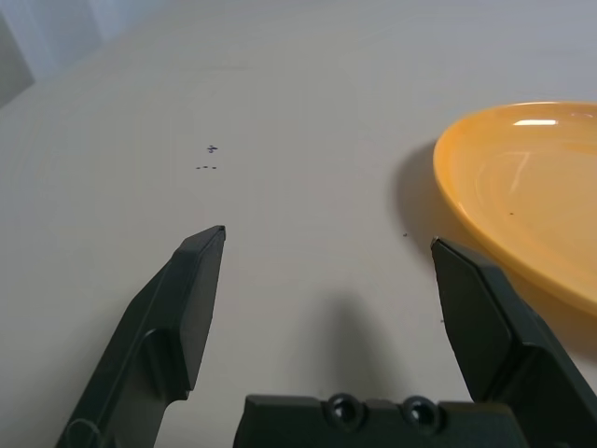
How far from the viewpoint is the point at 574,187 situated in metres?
0.206

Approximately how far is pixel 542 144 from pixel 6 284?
0.329m

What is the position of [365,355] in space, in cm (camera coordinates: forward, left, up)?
(15.3, -2.8, -5.4)

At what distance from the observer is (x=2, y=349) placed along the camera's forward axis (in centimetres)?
16.8

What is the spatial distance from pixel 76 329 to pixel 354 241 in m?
0.143

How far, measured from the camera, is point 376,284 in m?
0.178

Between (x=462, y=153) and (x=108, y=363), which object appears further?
(x=462, y=153)

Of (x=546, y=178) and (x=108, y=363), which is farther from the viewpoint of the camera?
(x=546, y=178)

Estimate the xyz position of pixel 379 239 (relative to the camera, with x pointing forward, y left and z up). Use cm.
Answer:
(19.8, -4.4, -0.7)

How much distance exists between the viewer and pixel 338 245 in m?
0.197

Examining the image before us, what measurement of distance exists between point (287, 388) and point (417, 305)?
0.225 feet

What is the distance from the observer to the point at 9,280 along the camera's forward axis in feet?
0.649

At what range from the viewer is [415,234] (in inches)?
7.79

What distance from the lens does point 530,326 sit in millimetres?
80

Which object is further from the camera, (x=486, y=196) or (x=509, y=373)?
(x=486, y=196)

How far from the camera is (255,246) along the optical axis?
0.202 m

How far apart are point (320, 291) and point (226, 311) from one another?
0.046 m

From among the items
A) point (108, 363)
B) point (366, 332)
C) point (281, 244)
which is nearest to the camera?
point (108, 363)

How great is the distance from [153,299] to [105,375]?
0.067 feet

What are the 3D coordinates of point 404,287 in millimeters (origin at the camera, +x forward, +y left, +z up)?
(175, -51, -29)

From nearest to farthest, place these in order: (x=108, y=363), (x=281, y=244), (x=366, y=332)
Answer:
(x=108, y=363)
(x=366, y=332)
(x=281, y=244)

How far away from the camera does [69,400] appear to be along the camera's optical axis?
14.8cm

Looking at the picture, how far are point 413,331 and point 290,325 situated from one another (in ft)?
0.177
